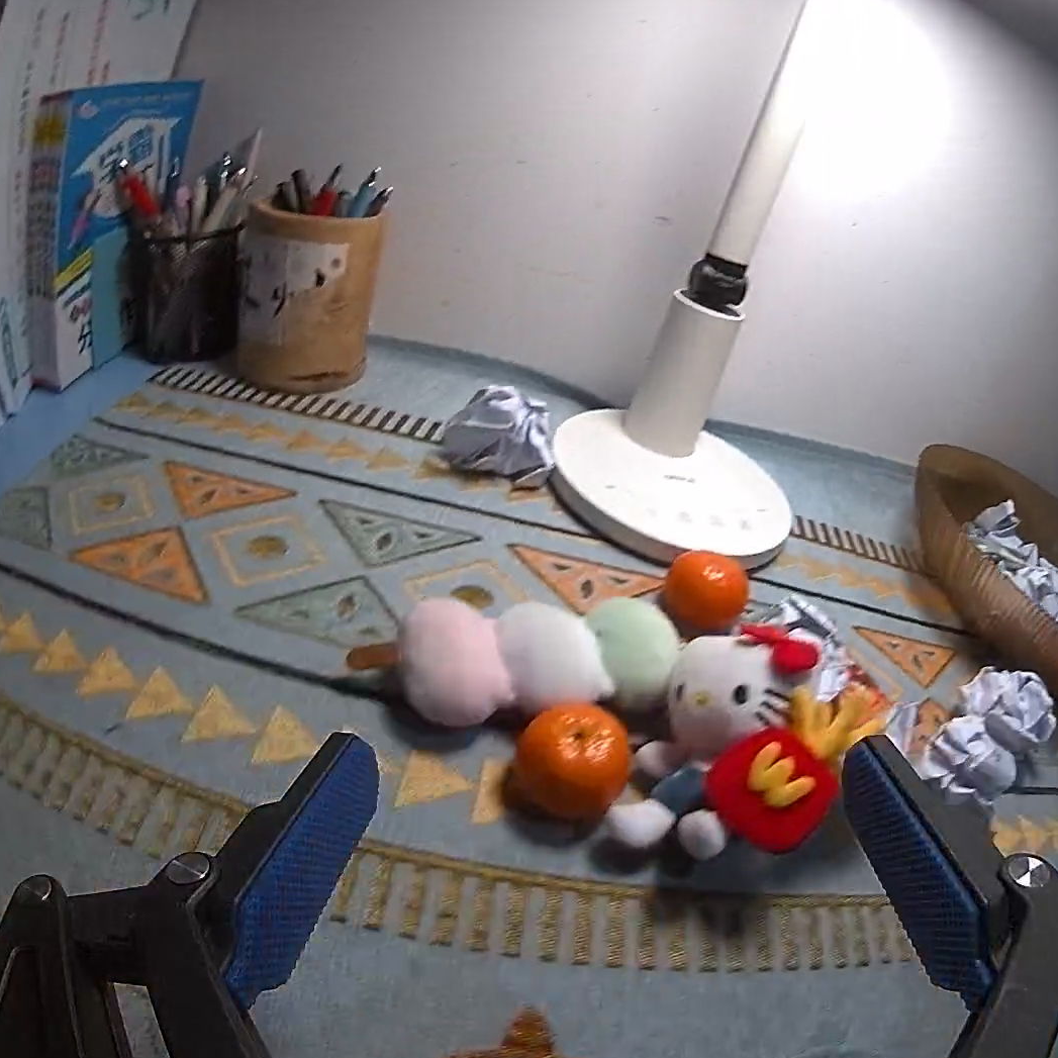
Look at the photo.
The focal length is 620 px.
Scrolling through this picture from its upper end, which of the pink-white-green dango plush at column 532, row 662 or the white desk lamp at column 673, row 490 do you come across first? Answer in JSON.

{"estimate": "the white desk lamp"}

If a gradient fades the image to black at its top edge, which of the white desk lamp at column 673, row 490 or the white cat plush at column 713, row 712 would be dimmed more? Answer in JSON.

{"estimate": "the white desk lamp"}

In a nearest-first ordering of the white desk lamp at column 673, row 490 and the white cat plush at column 713, row 712 by distance from the camera, would placing the white cat plush at column 713, row 712 second be correct or wrong? Answer in JSON.

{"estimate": "wrong"}

If a torch held at the camera lights two identical objects, which ends up lit more strongly, the white cat plush at column 713, row 712 or the white desk lamp at column 673, row 490? Answer in JSON.

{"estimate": "the white cat plush"}

Which horizontal direction in the image must a gripper holding the pink-white-green dango plush at column 532, row 662 go to deliver it to the white cat plush at column 713, row 712, left or right? Answer in JSON.

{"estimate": "right"}

If this scene were split into depth-ordered layers for compositing, would the layer for the paper ball at column 501, row 429 sit above the layer for the pink-white-green dango plush at column 532, row 662? Answer in JSON.

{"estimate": "no"}

